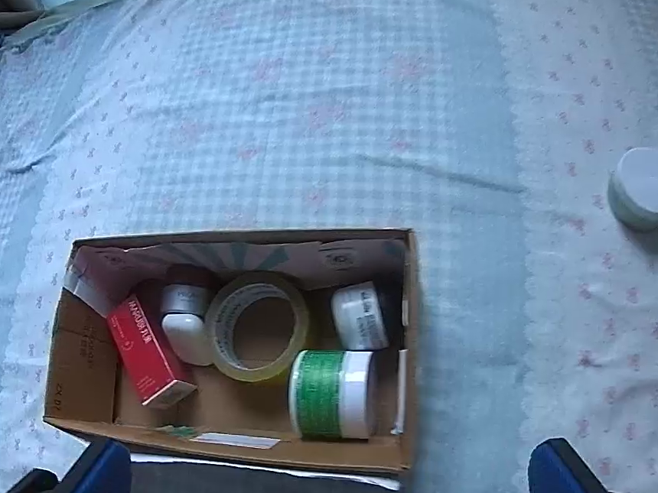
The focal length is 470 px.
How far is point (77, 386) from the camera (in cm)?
38.3
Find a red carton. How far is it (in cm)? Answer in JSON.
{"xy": [146, 357], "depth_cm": 39.5}
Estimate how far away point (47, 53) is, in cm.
65.7
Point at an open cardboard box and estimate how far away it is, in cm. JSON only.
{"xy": [413, 338], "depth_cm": 29.5}
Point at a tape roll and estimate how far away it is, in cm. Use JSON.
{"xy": [255, 325], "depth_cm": 42.3}
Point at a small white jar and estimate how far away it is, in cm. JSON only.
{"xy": [363, 313], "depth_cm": 34.8}
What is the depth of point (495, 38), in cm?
43.7
